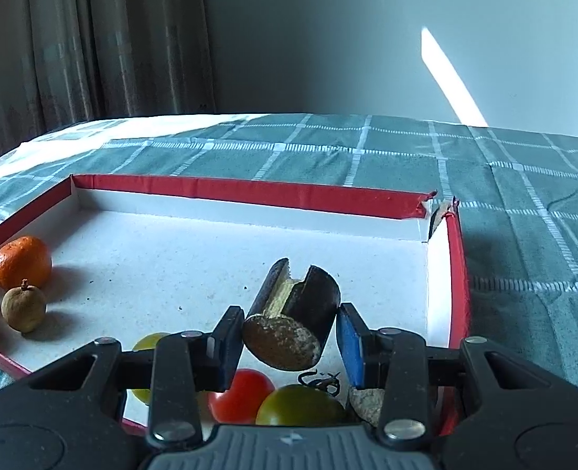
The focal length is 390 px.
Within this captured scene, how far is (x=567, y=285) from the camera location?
0.208m

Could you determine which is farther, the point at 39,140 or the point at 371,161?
the point at 39,140

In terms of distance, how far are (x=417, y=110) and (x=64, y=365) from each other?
1.071 meters

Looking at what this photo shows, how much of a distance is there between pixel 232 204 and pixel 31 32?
2.804 ft

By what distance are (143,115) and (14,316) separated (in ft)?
3.322

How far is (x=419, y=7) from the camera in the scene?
0.850 metres

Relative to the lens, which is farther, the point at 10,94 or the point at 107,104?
the point at 107,104

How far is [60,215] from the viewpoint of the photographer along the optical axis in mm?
311

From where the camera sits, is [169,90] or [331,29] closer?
[331,29]

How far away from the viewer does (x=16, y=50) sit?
70.3 centimetres

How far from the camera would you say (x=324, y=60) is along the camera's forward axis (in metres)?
1.059

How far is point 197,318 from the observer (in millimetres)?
212

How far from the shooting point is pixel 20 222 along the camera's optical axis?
26.8 centimetres

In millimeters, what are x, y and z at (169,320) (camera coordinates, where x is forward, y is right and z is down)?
(210, -67, 48)

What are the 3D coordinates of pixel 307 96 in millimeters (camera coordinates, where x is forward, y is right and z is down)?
(1142, 56, -421)

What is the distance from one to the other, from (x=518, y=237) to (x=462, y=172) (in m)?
0.123

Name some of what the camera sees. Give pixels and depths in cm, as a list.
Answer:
- cherry tomatoes (242, 394): 14.3 cm
- red tray (242, 190): 28.5 cm

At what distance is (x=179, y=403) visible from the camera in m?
0.065
